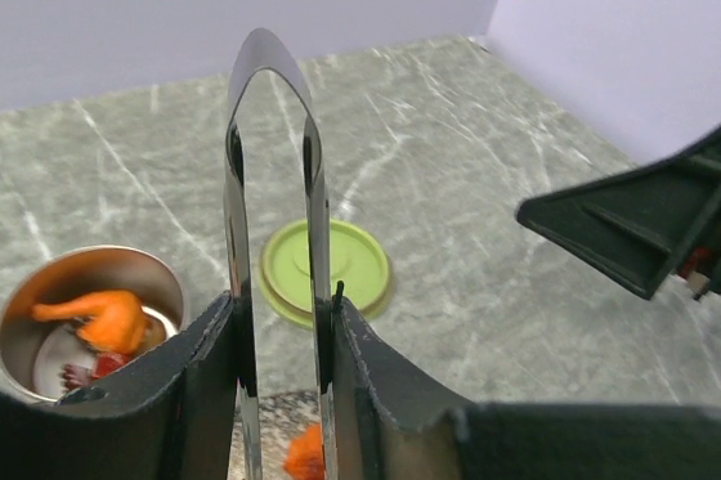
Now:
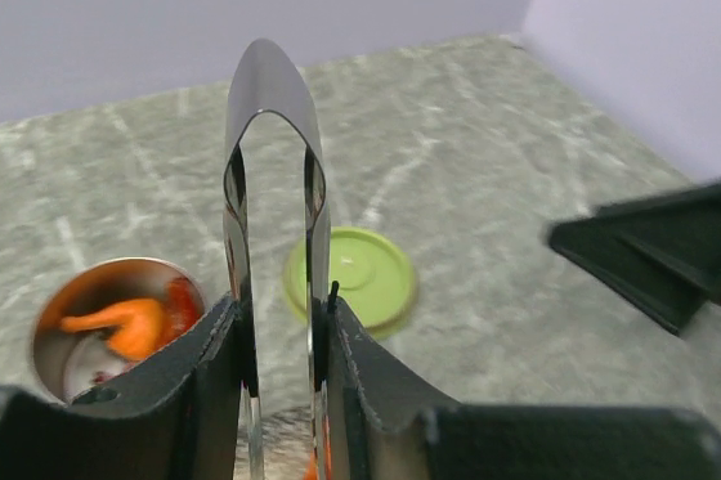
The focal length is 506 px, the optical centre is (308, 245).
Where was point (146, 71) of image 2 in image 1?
[116, 67]
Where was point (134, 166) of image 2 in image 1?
[104, 161]
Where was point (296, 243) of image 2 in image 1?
[271, 235]
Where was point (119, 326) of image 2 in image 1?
[90, 316]
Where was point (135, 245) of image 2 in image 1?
[107, 238]
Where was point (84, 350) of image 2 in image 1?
[55, 341]
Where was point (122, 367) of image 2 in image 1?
[96, 359]
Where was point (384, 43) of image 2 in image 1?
[354, 43]
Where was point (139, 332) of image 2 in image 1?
[112, 321]
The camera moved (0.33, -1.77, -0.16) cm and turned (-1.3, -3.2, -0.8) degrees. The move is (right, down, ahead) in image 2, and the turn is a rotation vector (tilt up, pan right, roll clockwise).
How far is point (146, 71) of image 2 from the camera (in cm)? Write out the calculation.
In image 1: (116, 67)
Lens distortion: small
With the camera's turn undone = (116, 67) rotated by (1.3, 3.2, 0.8) degrees = (149, 55)
Parallax in y = 55 − 71 = -16 px
Pixels from centre = 55 − 245 = -190 px
Depth = (focal length × move down − pixels from centre × move ahead) ÷ parallax = (506 × (-1.77) − (-190) × (-0.16)) ÷ (-16) = (-895.62 − 30.4) ÷ (-16) = -926.02 ÷ (-16) = 57.9 cm
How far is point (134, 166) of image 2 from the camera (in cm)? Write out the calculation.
In image 1: (104, 161)
Lens distortion: small
With the camera's turn undone = (104, 161) rotated by (1.3, 3.2, 0.8) degrees = (137, 148)
Parallax in y = 148 − 166 = -18 px
Pixels from centre = 148 − 245 = -97 px
Depth = (focal length × move down − pixels from centre × move ahead) ÷ parallax = (506 × (-1.77) − (-97) × (-0.16)) ÷ (-18) = (-895.62 − 15.52) ÷ (-18) = -911.14 ÷ (-18) = 50.6 cm
